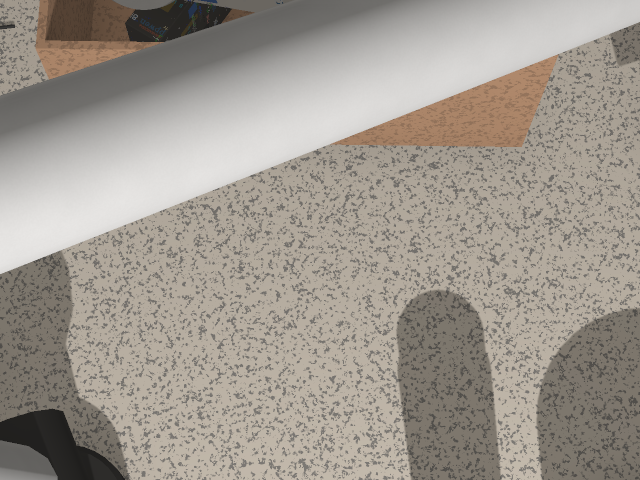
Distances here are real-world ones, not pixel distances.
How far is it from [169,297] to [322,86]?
0.56 metres

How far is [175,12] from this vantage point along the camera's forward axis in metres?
1.02

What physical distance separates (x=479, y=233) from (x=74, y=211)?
0.64m

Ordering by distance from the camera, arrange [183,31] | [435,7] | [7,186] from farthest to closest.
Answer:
[183,31] → [435,7] → [7,186]

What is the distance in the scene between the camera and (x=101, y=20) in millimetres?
1118

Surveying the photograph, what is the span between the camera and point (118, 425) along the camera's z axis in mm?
1006

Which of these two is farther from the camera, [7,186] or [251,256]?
[251,256]

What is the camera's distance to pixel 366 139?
3.522 ft

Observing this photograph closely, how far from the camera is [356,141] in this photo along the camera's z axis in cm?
107.8

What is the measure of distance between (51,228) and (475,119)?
2.059 ft

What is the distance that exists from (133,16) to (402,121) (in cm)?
23.3

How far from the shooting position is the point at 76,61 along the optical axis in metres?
0.94

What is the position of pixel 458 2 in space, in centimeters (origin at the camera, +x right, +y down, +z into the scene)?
(5.8, -9.9, 53.2)

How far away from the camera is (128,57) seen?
1.586ft

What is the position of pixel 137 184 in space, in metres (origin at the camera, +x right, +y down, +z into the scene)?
(-0.067, -0.020, 0.465)

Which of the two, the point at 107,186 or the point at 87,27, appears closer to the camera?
the point at 107,186

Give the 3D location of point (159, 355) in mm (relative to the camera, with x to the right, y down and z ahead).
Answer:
(-129, 93, 1024)

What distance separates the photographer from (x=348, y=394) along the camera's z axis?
1.01 m

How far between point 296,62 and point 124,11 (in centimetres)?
66.1

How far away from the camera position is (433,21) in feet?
1.73

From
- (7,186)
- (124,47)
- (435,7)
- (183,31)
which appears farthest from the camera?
(183,31)

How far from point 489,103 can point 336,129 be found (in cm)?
50.7
